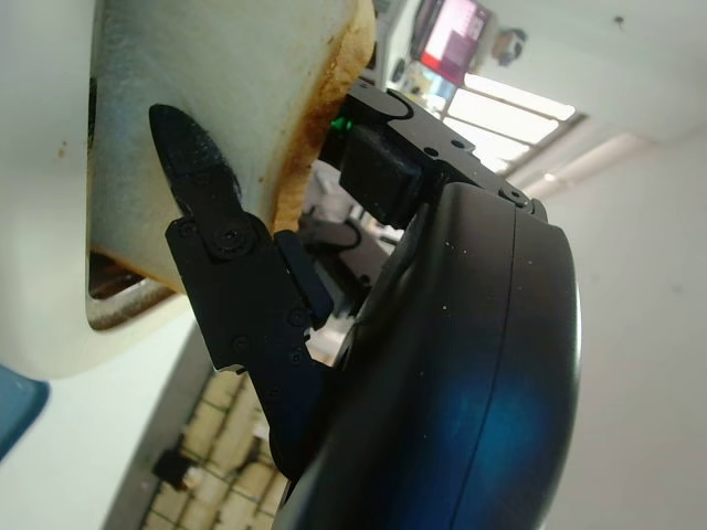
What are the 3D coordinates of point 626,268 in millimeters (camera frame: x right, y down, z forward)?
(2418, 80, 2783)

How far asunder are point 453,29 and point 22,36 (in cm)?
173.0

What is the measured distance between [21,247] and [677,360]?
3.293m

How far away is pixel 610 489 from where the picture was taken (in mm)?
2271

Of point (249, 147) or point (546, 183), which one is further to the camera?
point (546, 183)

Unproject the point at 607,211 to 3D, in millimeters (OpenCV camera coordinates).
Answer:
(2556, -462, 3170)

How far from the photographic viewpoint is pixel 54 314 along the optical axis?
0.302 feet

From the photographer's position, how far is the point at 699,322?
7.178 ft

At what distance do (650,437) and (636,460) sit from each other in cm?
18.5

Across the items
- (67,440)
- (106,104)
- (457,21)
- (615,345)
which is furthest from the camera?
(615,345)

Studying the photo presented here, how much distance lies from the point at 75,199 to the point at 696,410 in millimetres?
3205

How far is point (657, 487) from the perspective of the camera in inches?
80.42

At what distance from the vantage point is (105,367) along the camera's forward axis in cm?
37.1

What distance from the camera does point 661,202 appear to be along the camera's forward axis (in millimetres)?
2725

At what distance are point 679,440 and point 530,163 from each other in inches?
122.04

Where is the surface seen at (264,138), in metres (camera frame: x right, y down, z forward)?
(-0.023, -0.036, 0.098)

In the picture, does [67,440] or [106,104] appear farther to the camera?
[67,440]

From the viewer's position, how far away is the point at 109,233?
113mm

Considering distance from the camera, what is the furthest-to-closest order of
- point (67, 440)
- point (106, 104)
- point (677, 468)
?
point (677, 468) → point (67, 440) → point (106, 104)

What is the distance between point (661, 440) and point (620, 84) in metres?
2.635

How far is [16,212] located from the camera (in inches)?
2.84

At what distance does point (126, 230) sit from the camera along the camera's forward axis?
0.112 m
